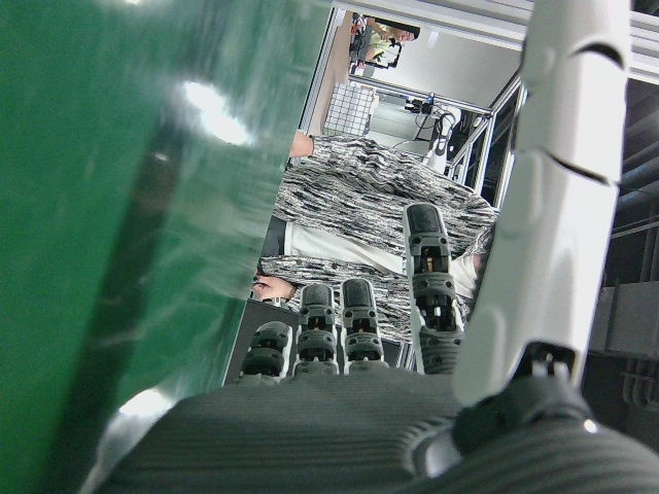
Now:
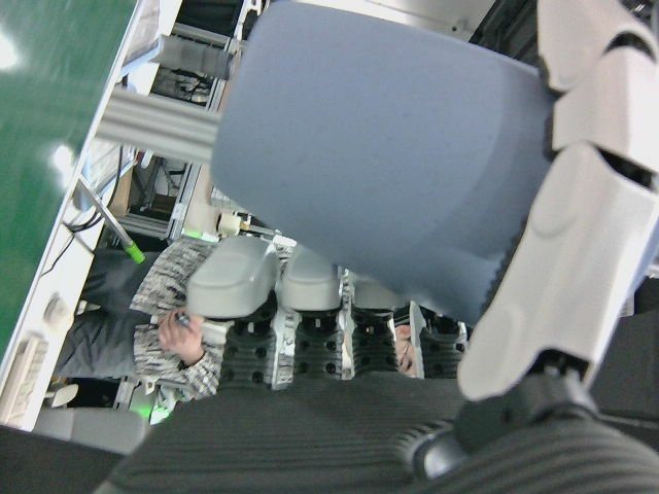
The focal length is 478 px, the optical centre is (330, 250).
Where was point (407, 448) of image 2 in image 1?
moved
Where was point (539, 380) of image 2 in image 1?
on the gripper
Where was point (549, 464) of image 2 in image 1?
on the gripper
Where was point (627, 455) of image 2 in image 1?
on the gripper
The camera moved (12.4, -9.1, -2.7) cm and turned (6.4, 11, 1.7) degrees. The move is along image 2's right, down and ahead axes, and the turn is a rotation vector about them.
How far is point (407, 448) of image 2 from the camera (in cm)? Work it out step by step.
Match in image 1: it moved, so can't triangulate
Depth ~ 12.3 cm
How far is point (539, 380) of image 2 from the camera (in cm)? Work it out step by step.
Match in image 1: it moves with the camera, so can't triangulate
Depth ~ 10.6 cm
